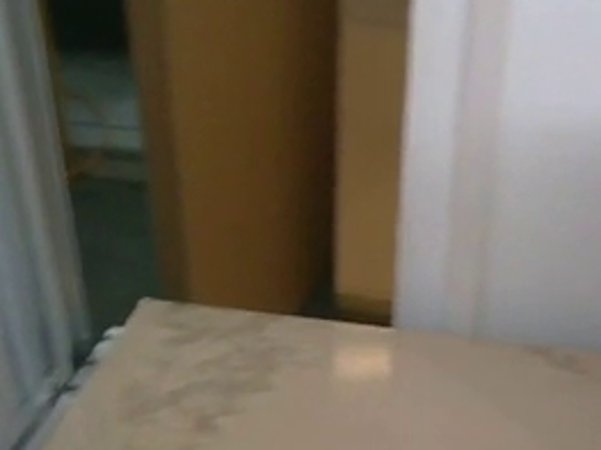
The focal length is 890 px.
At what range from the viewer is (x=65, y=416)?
1.938 ft

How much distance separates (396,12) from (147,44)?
0.835 m

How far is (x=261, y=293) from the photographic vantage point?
5.632 feet

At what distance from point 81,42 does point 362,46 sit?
2.482m

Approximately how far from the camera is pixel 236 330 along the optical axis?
26.48 inches

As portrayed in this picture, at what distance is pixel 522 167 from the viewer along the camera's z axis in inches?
24.49

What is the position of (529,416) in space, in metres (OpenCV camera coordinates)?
(0.153, 0.129, 0.578)

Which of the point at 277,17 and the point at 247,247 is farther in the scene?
the point at 247,247

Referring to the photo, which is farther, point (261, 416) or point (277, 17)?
point (277, 17)

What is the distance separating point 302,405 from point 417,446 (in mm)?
84

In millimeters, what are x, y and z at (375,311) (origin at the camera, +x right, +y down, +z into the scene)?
(60, 69, 704)

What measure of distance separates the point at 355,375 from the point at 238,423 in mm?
91

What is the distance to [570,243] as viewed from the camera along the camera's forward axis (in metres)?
0.636

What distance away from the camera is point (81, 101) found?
2.837 m

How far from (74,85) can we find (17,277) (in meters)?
2.376

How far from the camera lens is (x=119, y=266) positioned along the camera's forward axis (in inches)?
88.47

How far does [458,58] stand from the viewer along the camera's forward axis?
59.4cm

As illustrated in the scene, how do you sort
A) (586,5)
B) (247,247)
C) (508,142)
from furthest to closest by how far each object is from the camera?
(247,247)
(508,142)
(586,5)

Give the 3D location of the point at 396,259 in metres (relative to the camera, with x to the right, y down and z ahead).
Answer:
(0.073, 0.026, 0.675)

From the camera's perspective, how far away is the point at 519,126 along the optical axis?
0.609 metres

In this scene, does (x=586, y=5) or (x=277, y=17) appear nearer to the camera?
(x=586, y=5)

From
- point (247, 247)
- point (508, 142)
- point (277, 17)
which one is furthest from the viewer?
point (247, 247)

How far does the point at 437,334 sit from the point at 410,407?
0.089m
